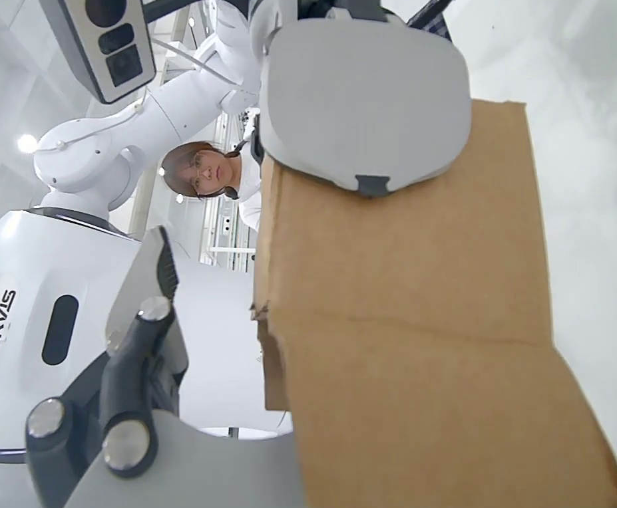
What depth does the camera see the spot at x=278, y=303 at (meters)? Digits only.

0.077

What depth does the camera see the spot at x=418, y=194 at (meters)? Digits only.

0.090

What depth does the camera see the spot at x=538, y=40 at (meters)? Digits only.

0.252

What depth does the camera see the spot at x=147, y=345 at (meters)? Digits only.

0.073

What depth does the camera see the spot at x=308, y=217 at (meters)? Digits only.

0.083

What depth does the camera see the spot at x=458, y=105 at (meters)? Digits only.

0.086

